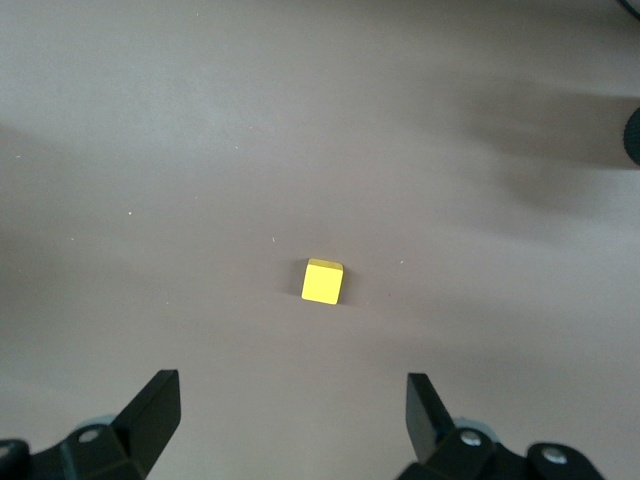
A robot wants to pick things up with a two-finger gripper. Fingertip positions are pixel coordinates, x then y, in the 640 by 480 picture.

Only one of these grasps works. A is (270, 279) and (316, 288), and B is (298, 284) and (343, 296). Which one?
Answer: B

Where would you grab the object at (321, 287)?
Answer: [[299, 274], [346, 283]]

